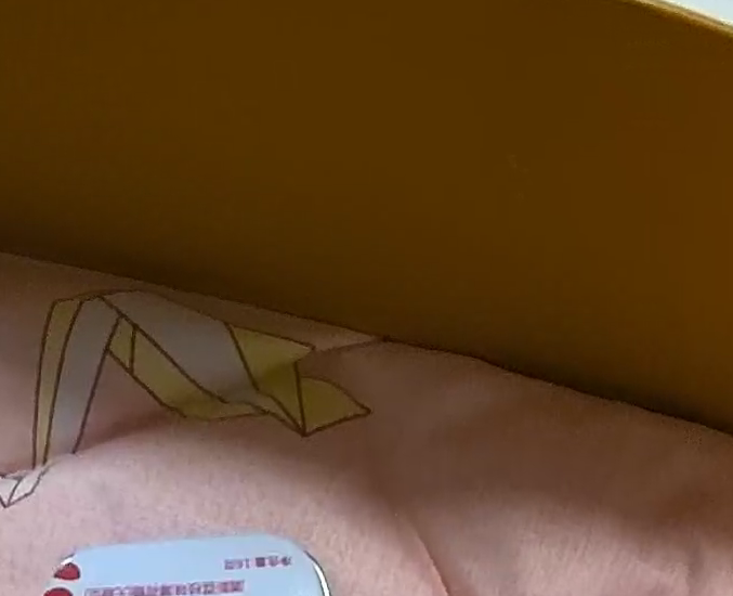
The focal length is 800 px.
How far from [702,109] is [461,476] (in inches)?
3.95

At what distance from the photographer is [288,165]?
0.149 meters

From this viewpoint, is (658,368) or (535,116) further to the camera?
(658,368)

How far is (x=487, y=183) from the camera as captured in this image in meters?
0.140

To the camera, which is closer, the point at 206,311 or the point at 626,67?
the point at 626,67

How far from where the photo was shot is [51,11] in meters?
0.121

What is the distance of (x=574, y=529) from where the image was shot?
0.170m

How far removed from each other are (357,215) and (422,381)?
5.1 centimetres

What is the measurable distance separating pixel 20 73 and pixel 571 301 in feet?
0.376

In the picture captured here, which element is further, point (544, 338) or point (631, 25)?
point (544, 338)

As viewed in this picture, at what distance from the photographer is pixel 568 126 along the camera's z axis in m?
0.122

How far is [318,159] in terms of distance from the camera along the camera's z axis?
14.5 cm

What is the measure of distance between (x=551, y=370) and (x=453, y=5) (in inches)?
4.17

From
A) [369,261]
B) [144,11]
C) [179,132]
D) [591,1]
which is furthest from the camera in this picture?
[369,261]

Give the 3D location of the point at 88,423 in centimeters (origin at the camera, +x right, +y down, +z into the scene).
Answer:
(-6.4, 2.8, 17.9)

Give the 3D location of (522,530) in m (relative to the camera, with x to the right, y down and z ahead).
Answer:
(0.035, 0.048, 0.170)

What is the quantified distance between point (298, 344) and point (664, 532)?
0.318 feet

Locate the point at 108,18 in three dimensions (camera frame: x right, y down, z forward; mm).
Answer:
(-38, -46, 121)

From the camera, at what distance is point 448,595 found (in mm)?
166

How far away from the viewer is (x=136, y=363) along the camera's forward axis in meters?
0.187

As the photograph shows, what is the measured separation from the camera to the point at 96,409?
180mm

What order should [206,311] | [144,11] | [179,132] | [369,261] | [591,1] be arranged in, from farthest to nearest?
[206,311] > [369,261] > [179,132] > [144,11] > [591,1]

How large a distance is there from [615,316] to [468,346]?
0.040 m
